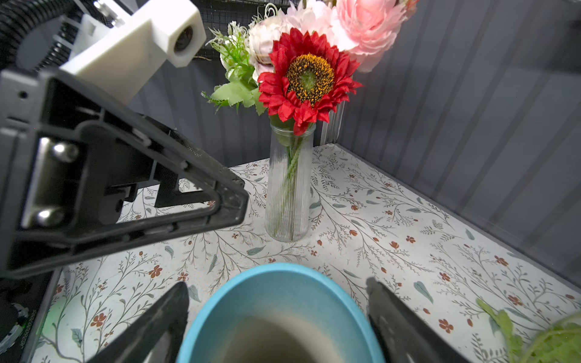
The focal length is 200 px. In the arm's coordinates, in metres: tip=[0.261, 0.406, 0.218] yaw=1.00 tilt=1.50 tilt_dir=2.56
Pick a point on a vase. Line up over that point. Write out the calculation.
Vase: pixel (291, 148)
Where the gripper would land: (277, 292)
Offset right in the picture: about 0.023 m
Offset up in the picture: about 0.225 m
Picture right, in the arm's axes = (cos(yaw), sin(yaw)) = (cos(1.00), sin(1.00)) = (0.540, 0.841)
Picture up, in the arm's axes = (-sin(yaw), cos(yaw)) = (-0.841, 0.540)
Move = offset right * picture right + offset up * picture up = 0.023 * (0.540, 0.841) + 0.225 * (-0.841, 0.540) = (-0.177, 0.141) m
New position = tip + move = (0.261, 0.406) + (-0.177, 0.141) = (0.084, 0.547) m
Length of the move = sqrt((-0.177)^2 + 0.141^2) = 0.226 m
Lined up to begin with (within 0.02 m)? 0.226 >= 0.02, so no
